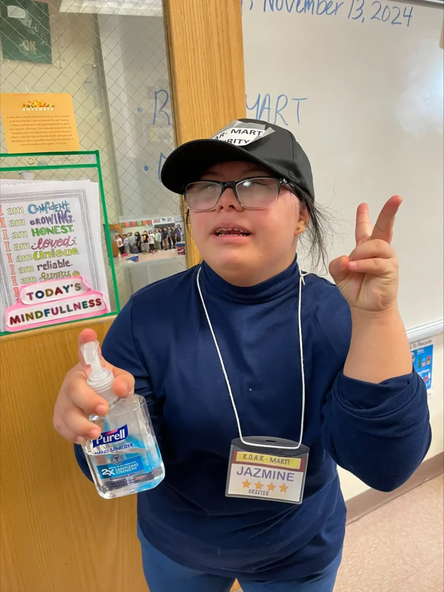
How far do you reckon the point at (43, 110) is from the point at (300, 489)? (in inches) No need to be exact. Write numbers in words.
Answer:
Twenty-seven inches.
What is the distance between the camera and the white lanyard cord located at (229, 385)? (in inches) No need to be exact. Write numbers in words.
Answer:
Twenty-six inches.
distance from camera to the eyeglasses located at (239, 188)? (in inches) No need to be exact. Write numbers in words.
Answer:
Twenty-four inches.
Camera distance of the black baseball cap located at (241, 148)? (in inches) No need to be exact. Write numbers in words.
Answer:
Twenty-three inches.
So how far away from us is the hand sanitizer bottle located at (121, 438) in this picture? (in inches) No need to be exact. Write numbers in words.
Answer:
Twenty-three inches.
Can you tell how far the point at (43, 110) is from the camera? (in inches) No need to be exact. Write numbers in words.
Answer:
Thirty inches.
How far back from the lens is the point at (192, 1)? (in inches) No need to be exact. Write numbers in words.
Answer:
Thirty-one inches.
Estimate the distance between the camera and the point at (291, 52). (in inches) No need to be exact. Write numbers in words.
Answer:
Thirty-seven inches.
